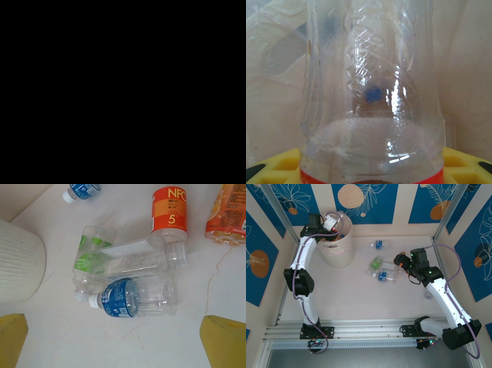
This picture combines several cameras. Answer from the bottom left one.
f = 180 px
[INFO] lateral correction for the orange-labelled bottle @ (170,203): 91mm to the right
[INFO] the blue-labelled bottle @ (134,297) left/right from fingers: 36mm to the right
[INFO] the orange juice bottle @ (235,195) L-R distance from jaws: 164mm to the right
